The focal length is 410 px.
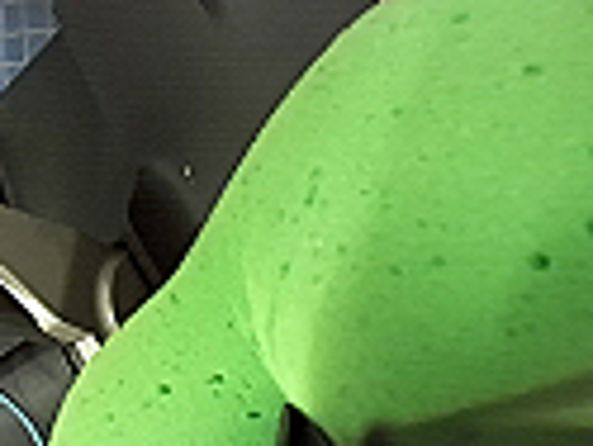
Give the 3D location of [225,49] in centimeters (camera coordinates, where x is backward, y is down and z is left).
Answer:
(-30.3, -12.8, 5.3)

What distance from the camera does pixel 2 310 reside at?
0.23 meters

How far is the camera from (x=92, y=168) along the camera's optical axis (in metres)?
0.39

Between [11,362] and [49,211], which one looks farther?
[49,211]

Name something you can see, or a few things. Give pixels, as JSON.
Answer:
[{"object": "sponge", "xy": [434, 215]}]

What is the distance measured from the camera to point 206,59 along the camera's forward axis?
0.31 meters

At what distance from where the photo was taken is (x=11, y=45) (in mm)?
656

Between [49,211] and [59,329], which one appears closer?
[59,329]

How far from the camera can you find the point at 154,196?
1.043 ft

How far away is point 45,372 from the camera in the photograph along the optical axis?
254 millimetres

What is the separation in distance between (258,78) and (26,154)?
0.950 feet

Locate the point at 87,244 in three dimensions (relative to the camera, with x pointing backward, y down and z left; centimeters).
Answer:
(-27.6, 1.5, 14.6)

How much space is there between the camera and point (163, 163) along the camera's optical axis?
12.89 inches

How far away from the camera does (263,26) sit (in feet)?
0.96

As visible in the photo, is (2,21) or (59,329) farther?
(2,21)

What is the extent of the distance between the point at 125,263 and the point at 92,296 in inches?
1.36

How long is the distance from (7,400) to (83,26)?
303 millimetres

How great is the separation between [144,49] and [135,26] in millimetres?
21
